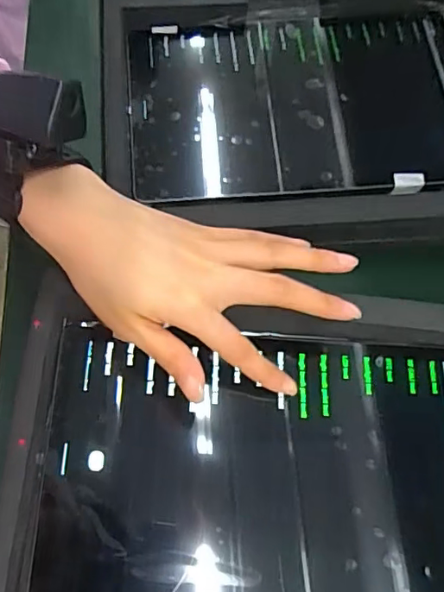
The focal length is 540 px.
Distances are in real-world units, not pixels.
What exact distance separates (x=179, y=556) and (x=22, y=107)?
0.802ft

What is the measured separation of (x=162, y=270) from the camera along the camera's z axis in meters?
0.283

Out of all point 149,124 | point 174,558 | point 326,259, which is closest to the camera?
point 174,558

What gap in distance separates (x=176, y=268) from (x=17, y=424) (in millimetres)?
123

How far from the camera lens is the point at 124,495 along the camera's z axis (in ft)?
0.959

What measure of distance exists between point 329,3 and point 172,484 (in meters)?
0.398

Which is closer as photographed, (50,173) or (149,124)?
(50,173)

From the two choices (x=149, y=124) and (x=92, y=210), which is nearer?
(x=92, y=210)

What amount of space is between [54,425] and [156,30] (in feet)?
1.082

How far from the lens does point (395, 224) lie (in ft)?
1.237

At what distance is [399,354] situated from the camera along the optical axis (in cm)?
35.4

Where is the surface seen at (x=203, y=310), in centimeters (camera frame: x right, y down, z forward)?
(-1.1, 0.9, 29.0)

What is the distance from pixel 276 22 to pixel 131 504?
0.393 m

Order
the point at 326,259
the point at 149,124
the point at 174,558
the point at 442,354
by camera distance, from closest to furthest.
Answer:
the point at 174,558, the point at 326,259, the point at 442,354, the point at 149,124

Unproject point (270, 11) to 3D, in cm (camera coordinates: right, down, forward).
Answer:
(3.6, -22.8, 46.6)

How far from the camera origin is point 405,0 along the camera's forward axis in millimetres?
470

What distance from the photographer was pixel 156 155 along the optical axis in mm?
400

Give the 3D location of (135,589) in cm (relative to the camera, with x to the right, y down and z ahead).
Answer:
(-4.7, 15.8, 27.2)

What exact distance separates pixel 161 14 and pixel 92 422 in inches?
13.09

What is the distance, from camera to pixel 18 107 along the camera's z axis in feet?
0.838

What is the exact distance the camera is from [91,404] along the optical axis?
31.1 centimetres

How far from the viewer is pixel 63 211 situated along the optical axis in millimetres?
280
